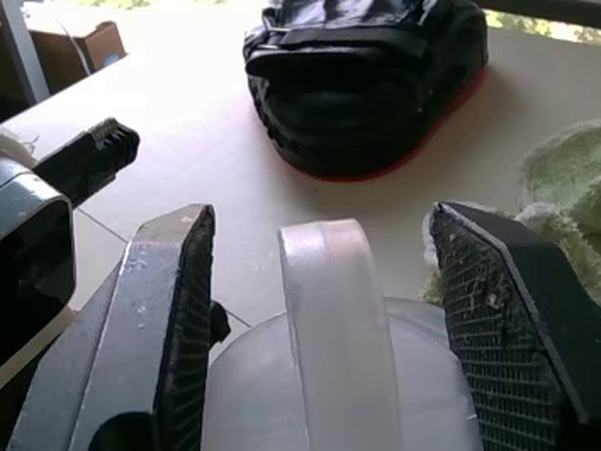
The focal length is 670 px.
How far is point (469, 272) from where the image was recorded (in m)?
0.092

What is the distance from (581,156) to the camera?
17.44 inches

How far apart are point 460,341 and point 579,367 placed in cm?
2.8

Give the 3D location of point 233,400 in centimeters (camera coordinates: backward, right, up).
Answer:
(-9.4, -0.9, -2.4)

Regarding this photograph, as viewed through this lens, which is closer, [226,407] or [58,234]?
[226,407]

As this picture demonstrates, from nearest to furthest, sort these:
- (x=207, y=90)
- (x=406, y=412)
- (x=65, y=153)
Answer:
(x=406, y=412), (x=65, y=153), (x=207, y=90)

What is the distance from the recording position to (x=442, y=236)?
0.107m

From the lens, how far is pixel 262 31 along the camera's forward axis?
0.554 m

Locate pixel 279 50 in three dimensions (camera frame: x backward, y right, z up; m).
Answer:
(-0.479, -0.016, 0.123)

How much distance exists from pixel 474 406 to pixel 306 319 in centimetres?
2.4

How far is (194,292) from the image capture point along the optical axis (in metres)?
0.084

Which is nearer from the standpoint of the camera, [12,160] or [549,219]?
[12,160]

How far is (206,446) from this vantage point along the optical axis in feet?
0.301

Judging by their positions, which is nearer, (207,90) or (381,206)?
(381,206)

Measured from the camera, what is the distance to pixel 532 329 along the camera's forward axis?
72mm

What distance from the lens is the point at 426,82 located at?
480 mm

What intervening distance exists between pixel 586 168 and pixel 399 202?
114 millimetres

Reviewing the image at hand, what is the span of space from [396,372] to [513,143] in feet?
1.403

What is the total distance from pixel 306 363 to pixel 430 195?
15.26 inches

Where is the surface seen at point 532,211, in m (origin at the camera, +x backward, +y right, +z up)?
(-0.312, 0.100, 0.006)

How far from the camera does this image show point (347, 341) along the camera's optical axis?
0.279ft

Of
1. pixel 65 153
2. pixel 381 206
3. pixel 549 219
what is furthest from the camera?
pixel 381 206
